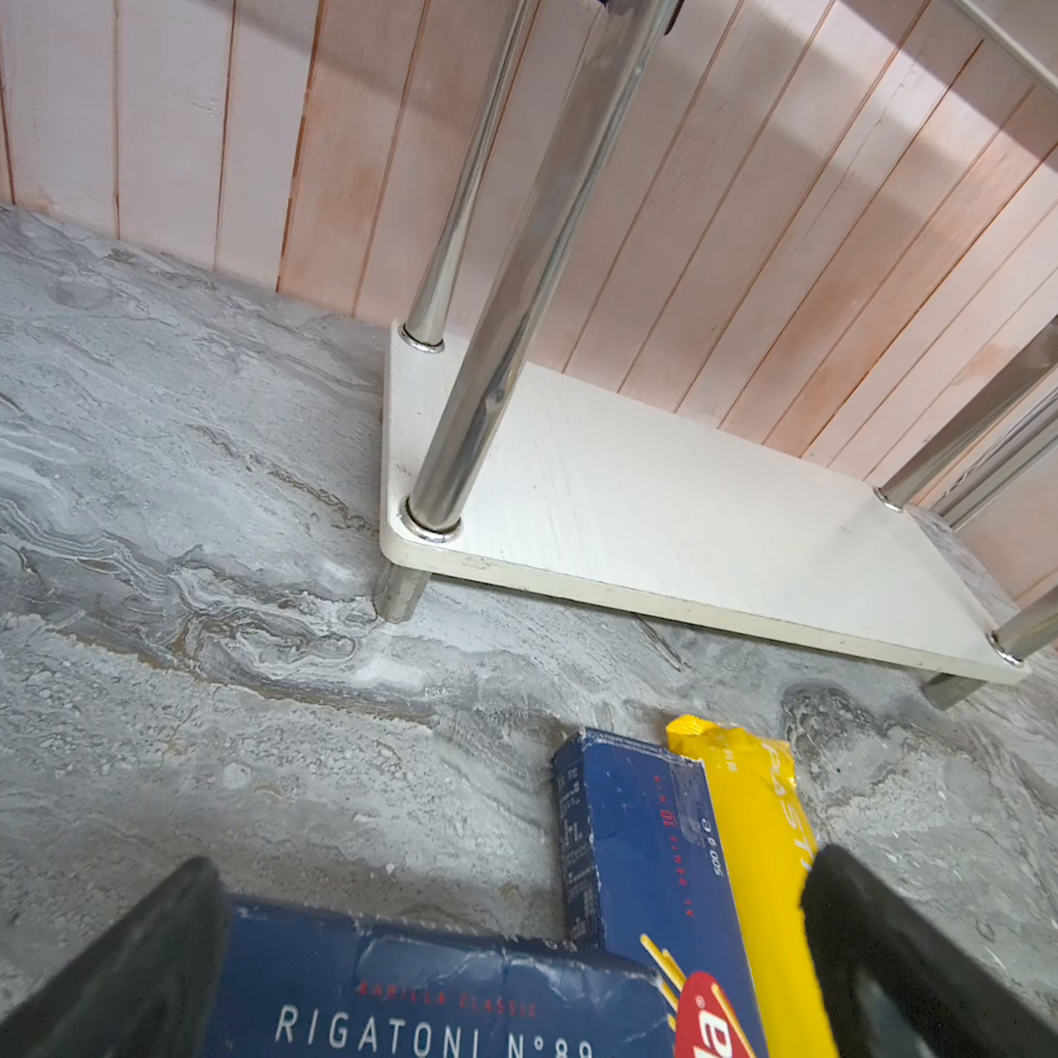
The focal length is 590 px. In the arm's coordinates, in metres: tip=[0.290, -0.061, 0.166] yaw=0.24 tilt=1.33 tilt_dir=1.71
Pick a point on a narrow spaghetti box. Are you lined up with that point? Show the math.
Narrow spaghetti box: at (650, 905)
Where the gripper would land if lowered vertically: (375, 1026)
Error right in the picture ≈ 0.108 m
Error up in the picture ≈ 0.049 m
Picture right, in the arm's axes = (cos(yaw), sin(yaw)) = (cos(0.24), sin(0.24)) = (0.971, 0.238)
Picture up, in the arm's axes = (-sin(yaw), cos(yaw)) = (-0.238, 0.971)
Move = error right · picture right + error up · picture up = 0.108 · (0.971, 0.238) + 0.049 · (-0.238, 0.971) = (0.093, 0.073) m
New position = tip + move = (0.290, -0.061) + (0.093, 0.073) = (0.383, 0.012) m
Distance to move = √(0.093² + 0.073²) = 0.118 m
Lined up (within 0.02 m)? 0.118 ≥ 0.02, so no
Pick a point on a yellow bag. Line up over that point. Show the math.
Yellow bag: at (750, 765)
Where the gripper would land if lowered vertically: (375, 1026)
Error right in the picture ≈ 0.191 m
Error up in the picture ≈ 0.126 m
Picture right, in the arm's axes = (cos(yaw), sin(yaw)) = (cos(0.24), sin(0.24)) = (0.971, 0.238)
Picture up, in the arm's axes = (-sin(yaw), cos(yaw)) = (-0.238, 0.971)
Move = error right · picture right + error up · picture up = 0.191 · (0.971, 0.238) + 0.126 · (-0.238, 0.971) = (0.155, 0.168) m
New position = tip + move = (0.290, -0.061) + (0.155, 0.168) = (0.445, 0.107) m
Distance to move = √(0.155² + 0.168²) = 0.229 m
Lined up before the move (within 0.02 m)? 0.229 ≥ 0.02, so no
